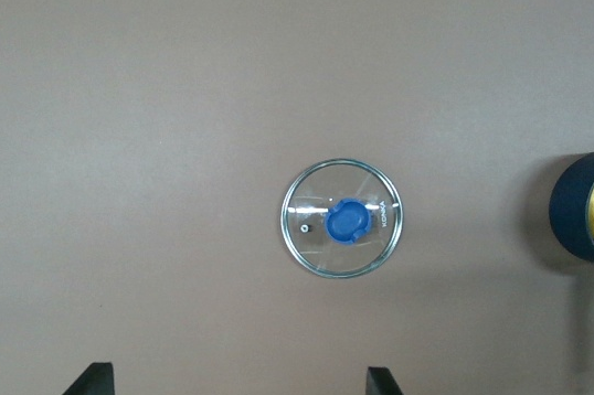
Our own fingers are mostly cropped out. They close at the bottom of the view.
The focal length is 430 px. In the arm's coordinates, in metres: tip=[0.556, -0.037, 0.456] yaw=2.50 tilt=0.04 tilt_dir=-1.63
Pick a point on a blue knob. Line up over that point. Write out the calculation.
Blue knob: at (348, 220)
Going straight down, the gripper lands at: (267, 254)
Gap right in the image ≈ 0.107 m
Gap up in the image ≈ 0.051 m
Image right, in the arm's axes = (cos(yaw), sin(yaw)) = (cos(2.50), sin(2.50)) = (-0.801, 0.598)
Image up, in the arm's axes = (-sin(yaw), cos(yaw)) = (-0.598, -0.801)
Move = gap right × image right + gap up × image up = 0.107 × (-0.801, 0.598) + 0.051 × (-0.598, -0.801) = (-0.116, 0.023) m
Target = tip + move = (0.556, -0.037) + (-0.116, 0.023) = (0.440, -0.014) m
Distance to move = √((-0.116)² + 0.023²) = 0.118 m
Lined up before the move (within 0.02 m)? 0.118 ≥ 0.02, so no
